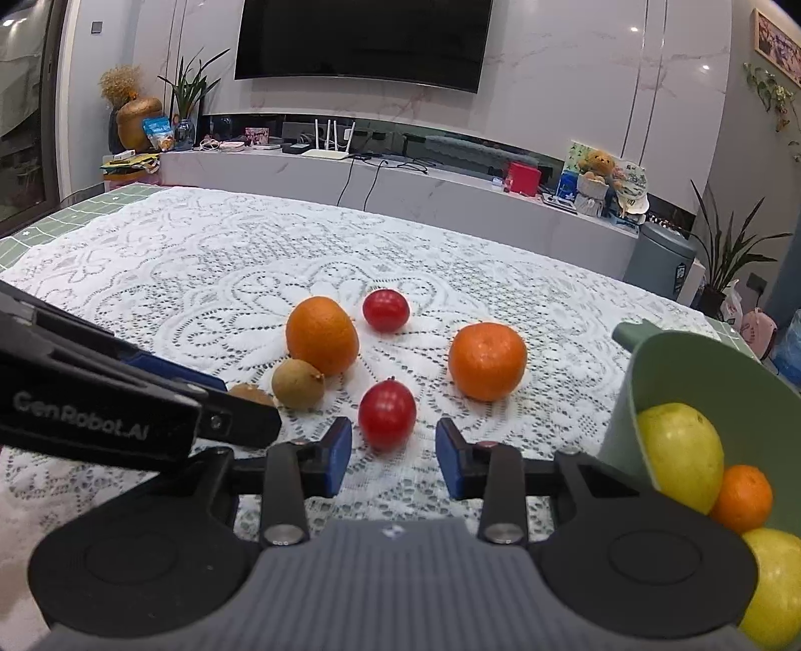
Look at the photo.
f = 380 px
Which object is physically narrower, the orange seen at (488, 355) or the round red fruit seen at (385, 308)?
The round red fruit.
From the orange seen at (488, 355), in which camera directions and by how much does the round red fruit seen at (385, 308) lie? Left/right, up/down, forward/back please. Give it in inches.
Left 2.3 inches; up 1.2 inches; forward 2.1 inches.
